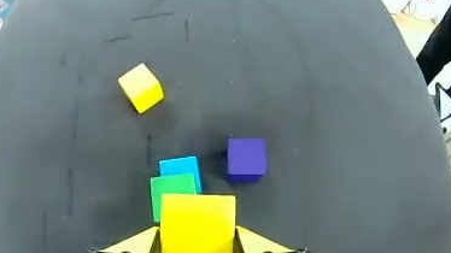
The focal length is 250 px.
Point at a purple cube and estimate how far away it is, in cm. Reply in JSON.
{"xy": [247, 158], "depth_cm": 20.0}
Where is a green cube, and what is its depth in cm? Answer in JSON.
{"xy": [169, 183], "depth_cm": 16.7}
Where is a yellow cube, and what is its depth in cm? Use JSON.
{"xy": [197, 222], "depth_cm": 11.2}
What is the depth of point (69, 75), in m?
0.28
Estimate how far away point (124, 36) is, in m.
0.29
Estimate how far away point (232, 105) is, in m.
0.25
